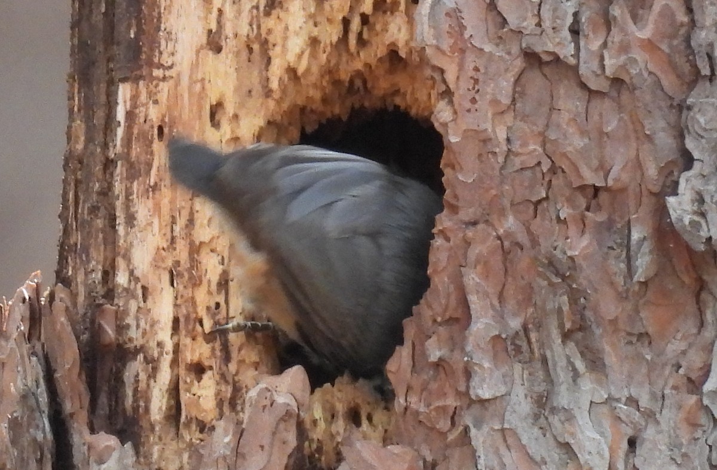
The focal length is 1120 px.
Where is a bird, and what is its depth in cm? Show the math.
Location: (325, 241)
Opposite edges: (174, 137), (402, 319)
Size in pixels = √((402 - 174)² + (319 - 137)²) = 292 px
True size ≈ 7.3 cm
Depth = focal length · true size / size in pixels = 1120 · 7.3 / 292 = 28.0 cm
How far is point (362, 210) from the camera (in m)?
0.28
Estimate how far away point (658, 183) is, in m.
0.26
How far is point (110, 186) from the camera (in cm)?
31.9
